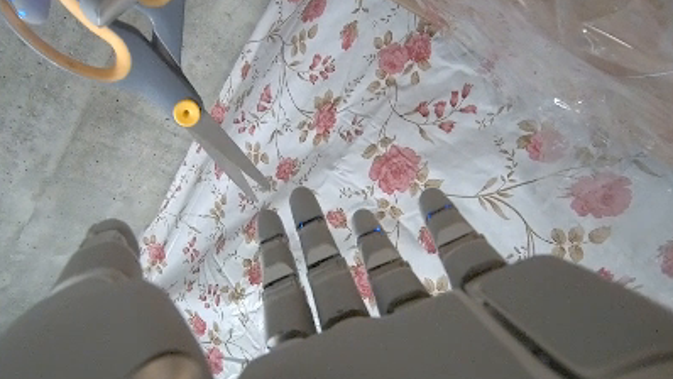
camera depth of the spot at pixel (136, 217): 111.0 cm
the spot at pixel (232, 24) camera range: 96.3 cm
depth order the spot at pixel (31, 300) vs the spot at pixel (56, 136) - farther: The spot at pixel (31, 300)
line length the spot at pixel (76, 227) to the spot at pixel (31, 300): 27.8 cm
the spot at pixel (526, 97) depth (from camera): 59.9 cm
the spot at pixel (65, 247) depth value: 99.4 cm
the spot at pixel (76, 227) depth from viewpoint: 98.6 cm
